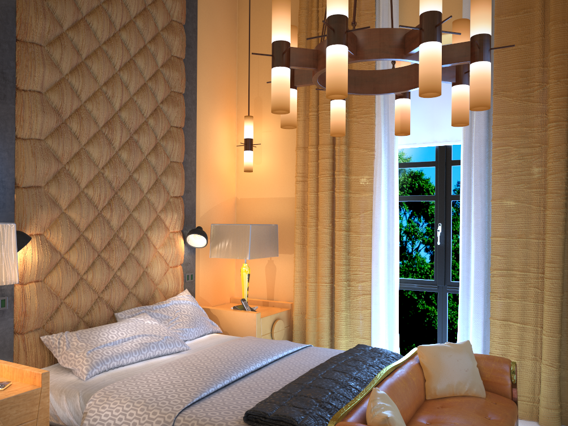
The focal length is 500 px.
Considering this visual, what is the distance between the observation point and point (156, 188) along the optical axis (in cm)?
399

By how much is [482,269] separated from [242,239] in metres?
1.93

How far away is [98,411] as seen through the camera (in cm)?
249

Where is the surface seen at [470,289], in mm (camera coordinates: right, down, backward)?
(1466, 601, -3935)

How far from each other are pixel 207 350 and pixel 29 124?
178 centimetres

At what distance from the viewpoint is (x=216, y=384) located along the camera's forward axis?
2.67 meters

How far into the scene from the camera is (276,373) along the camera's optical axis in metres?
2.91

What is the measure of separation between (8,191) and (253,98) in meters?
2.68

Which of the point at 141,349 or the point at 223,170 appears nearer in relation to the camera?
the point at 141,349

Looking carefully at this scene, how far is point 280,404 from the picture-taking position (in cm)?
231

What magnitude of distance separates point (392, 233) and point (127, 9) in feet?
8.91

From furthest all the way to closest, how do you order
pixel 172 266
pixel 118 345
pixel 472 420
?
1. pixel 172 266
2. pixel 118 345
3. pixel 472 420

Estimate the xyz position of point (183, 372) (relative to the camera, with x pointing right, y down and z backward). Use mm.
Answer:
(-563, 894, -2789)

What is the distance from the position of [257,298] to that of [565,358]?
2679mm

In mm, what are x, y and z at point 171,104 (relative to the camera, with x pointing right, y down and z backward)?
(-927, -892, -4141)

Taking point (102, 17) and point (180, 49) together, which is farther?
point (180, 49)

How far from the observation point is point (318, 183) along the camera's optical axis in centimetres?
449

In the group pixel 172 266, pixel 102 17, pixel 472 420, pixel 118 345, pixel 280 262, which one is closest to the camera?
pixel 472 420

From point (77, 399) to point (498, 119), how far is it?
3405mm

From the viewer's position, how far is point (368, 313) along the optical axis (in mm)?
4270

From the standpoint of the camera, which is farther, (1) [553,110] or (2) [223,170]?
(2) [223,170]

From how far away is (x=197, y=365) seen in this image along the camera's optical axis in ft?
9.48

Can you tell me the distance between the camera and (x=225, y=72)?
497cm
